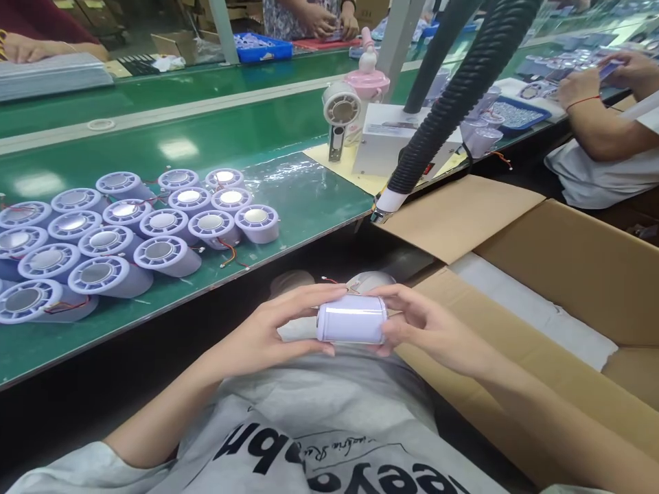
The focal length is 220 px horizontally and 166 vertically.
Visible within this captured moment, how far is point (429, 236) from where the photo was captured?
40.2 cm

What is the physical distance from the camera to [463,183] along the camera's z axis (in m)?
0.529

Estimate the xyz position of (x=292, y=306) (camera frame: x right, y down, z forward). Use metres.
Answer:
(-0.032, 0.068, 0.186)

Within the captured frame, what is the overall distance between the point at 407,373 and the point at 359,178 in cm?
47.9

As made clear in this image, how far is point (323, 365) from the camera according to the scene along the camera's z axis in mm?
380

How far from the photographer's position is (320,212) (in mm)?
370

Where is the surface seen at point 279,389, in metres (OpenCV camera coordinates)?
(-0.072, 0.272, 0.303)

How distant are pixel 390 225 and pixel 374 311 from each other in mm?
278

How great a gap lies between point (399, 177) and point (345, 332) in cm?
20.3

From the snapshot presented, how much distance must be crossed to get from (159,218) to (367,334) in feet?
1.009

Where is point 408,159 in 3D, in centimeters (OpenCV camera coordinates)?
(7.4, -11.0, 21.1)

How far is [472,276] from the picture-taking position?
0.690 meters

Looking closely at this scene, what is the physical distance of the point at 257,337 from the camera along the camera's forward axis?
17.9 centimetres

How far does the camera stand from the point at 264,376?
1.095 feet

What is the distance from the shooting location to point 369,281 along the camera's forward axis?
0.536m

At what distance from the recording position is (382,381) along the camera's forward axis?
0.376 meters
